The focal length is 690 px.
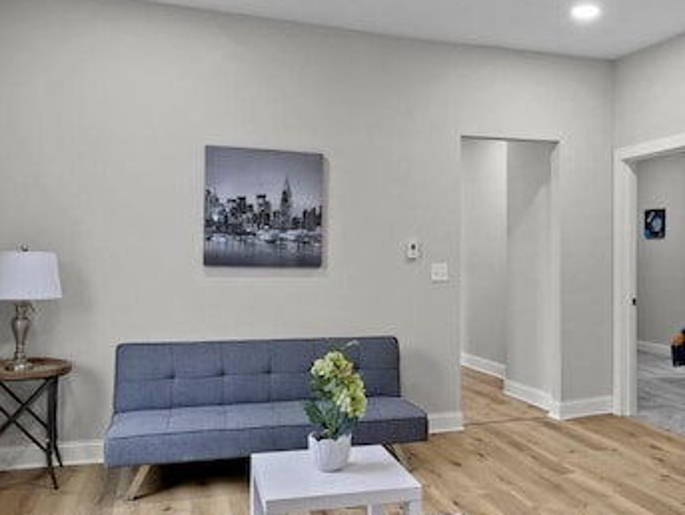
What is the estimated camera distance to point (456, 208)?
4.97 metres

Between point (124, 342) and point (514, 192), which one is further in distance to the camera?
point (514, 192)

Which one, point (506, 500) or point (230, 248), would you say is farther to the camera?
point (230, 248)

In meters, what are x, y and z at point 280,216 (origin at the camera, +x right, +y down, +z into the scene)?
(-0.39, -0.27, 4.56)

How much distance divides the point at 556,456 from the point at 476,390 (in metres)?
1.99

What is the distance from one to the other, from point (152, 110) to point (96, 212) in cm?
71

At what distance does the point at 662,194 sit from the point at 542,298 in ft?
12.5

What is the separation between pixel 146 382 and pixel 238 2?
235 cm

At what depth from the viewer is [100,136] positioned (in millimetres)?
4276

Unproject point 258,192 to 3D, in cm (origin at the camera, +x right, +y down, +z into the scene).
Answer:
(-53, -42, 453)

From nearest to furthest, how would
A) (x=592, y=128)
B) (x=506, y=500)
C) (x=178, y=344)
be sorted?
1. (x=506, y=500)
2. (x=178, y=344)
3. (x=592, y=128)

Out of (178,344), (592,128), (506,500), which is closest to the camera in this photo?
(506,500)

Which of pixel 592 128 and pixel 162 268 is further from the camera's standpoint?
pixel 592 128

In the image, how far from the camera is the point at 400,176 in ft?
15.9

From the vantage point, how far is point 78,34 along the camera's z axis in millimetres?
4235

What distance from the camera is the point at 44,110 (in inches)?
165

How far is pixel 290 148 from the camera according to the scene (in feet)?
15.1

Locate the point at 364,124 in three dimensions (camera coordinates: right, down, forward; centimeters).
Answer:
(16, -91, 477)

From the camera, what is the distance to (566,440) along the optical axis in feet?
15.2

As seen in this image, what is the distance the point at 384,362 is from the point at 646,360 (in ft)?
15.3

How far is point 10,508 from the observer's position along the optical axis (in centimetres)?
353

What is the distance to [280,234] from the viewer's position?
15.0ft

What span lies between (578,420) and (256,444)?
8.77 feet
